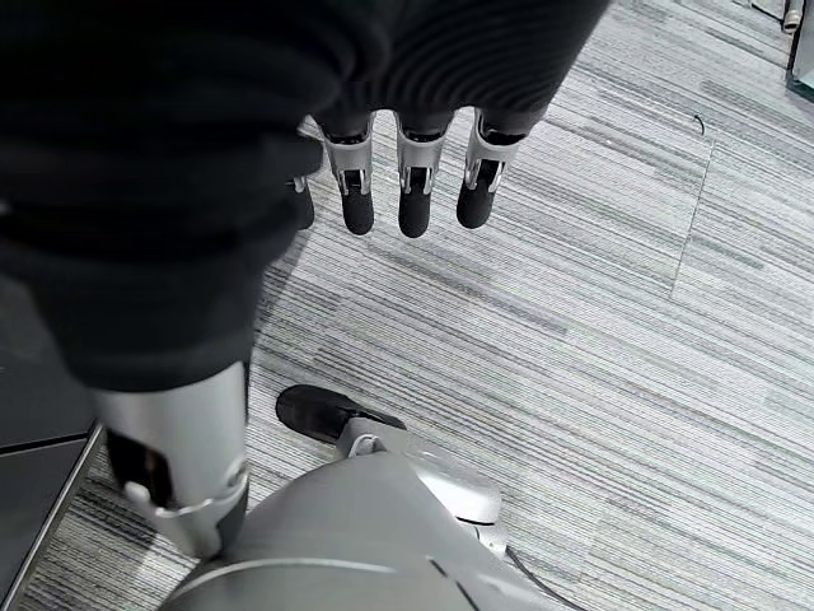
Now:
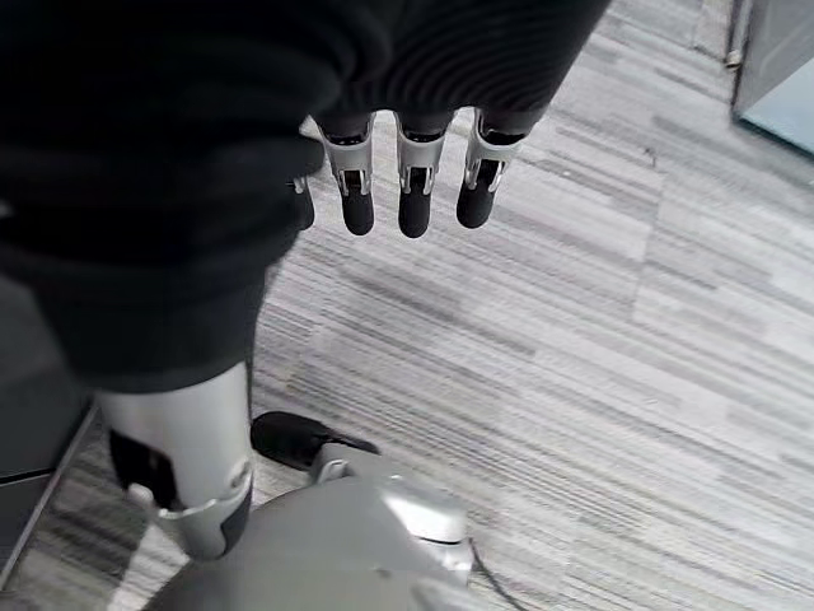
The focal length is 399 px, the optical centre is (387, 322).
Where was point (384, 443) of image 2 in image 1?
[409, 419]
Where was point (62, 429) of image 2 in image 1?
hidden
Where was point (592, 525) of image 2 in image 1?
[618, 506]
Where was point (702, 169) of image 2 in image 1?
[754, 139]
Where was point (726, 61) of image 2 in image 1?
[785, 21]
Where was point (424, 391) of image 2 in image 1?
[450, 368]
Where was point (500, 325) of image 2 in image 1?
[531, 302]
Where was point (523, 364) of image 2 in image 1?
[554, 343]
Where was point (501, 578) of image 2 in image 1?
[524, 555]
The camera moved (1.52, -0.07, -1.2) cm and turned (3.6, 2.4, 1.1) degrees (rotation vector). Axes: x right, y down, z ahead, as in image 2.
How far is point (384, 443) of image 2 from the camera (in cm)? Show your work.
Same point in image 1: (409, 419)
Lens distortion: small
Without the rotation = (409, 419) rotated by (-3.6, -2.4, -1.1) degrees = (395, 446)
Shift in x = 395 - 384 = 11 px
Pixels from centre = 395 - 387 = 8 px
Depth = (focal length · move right - pixels from centre · move ahead) / shift = (399 · 1.52 - 8 · (-1.2)) / 11 = (606.48 - (-9.6)) / 11 = 616.08 / 11 = 56.0 cm
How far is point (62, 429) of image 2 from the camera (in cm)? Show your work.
Same point in image 1: hidden, so can't triangulate
Depth by eye ≈ 30.6 cm
